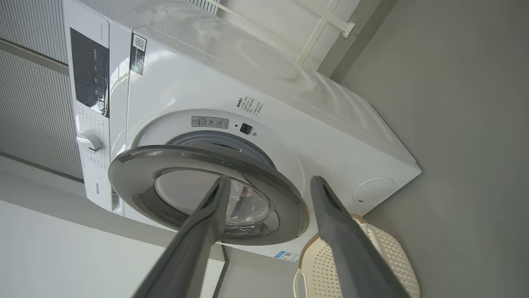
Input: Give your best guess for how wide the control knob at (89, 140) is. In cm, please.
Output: 4.9
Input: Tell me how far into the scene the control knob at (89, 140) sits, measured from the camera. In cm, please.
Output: 46.1
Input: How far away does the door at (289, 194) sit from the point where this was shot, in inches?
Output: 16.0
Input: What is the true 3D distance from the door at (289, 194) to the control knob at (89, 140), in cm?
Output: 47.3
